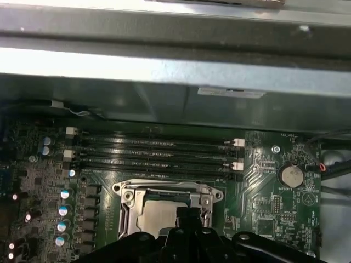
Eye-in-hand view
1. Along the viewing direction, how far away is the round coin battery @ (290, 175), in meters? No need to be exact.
0.20 m.
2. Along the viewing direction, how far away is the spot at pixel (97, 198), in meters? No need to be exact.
0.20 m.
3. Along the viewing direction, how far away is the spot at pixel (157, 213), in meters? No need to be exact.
0.19 m.
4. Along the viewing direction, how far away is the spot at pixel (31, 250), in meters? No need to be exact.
0.19 m.
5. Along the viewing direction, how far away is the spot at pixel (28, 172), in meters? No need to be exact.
0.20 m.
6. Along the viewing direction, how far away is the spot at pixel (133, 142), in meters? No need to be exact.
0.20 m.
